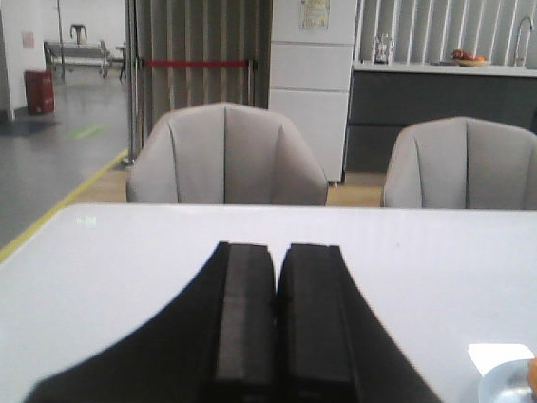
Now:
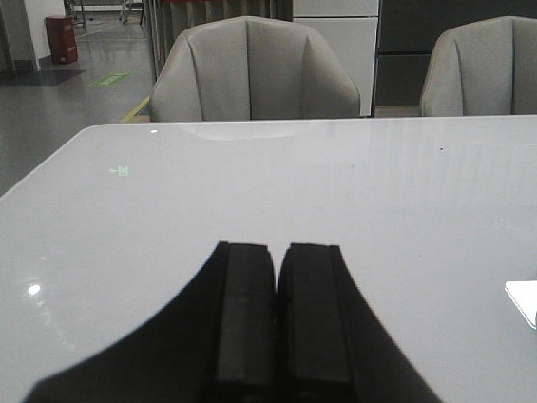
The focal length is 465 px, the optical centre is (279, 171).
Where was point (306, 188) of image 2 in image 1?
hidden
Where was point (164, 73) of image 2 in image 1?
[144, 154]
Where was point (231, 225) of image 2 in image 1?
hidden
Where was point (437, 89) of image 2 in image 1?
[398, 182]
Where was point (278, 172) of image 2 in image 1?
hidden
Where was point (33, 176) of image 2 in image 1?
[11, 263]
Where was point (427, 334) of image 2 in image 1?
out of view
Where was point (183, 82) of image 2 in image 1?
[162, 162]
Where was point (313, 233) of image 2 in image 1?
hidden
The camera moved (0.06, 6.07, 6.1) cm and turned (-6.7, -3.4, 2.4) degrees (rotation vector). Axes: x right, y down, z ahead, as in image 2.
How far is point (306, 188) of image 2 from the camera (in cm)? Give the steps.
Match in image 1: hidden, so can't triangulate
Depth by eye ~ 61.1 cm
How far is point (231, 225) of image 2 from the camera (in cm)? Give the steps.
Match in image 1: hidden, so can't triangulate
Depth by eye ~ 52.4 cm
